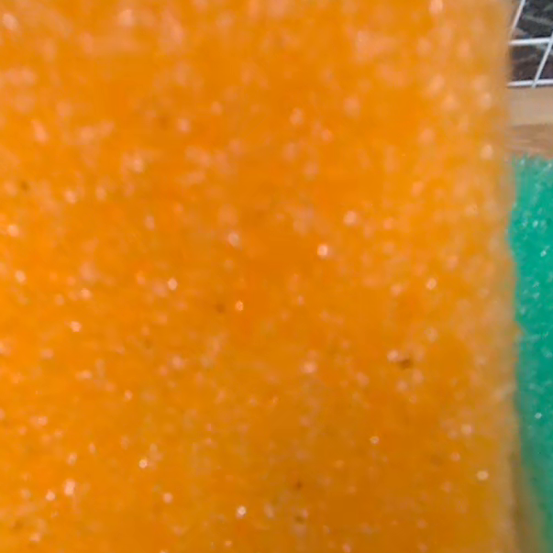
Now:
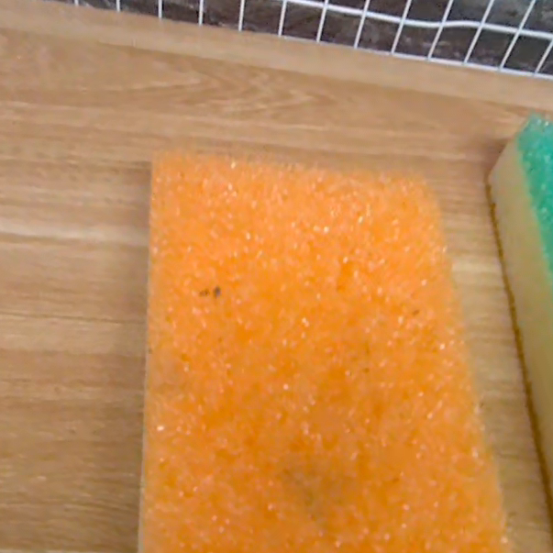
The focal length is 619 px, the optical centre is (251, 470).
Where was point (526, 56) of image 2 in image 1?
hidden
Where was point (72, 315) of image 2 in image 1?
out of view
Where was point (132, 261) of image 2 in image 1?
hidden
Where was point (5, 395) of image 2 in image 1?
out of view
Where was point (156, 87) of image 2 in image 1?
hidden
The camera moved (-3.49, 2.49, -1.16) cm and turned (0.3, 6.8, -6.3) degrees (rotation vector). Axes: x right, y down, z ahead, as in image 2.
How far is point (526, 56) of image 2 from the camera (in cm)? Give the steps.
Same point in image 1: hidden, so can't triangulate
Depth by eye ≈ 24.0 cm
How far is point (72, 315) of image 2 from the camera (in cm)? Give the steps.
Same point in image 1: out of view, so can't triangulate
Depth by eye ≈ 14.7 cm
